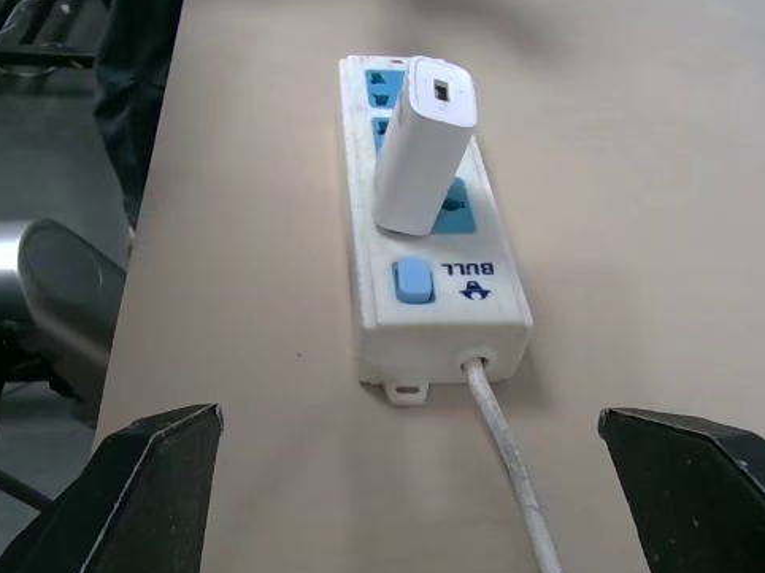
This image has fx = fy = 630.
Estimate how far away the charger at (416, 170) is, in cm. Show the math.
Real size ≈ 5.7 cm
Edge pixels: (398, 232), (450, 63)
Size in pixels = √((450 - 398)² + (232 - 63)²) = 177 px
Depth = focal length × real size / size in pixels = 630 × 5.7 / 177 = 20.3 cm
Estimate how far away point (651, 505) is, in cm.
8.7
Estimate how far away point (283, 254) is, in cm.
26.3
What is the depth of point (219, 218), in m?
0.27
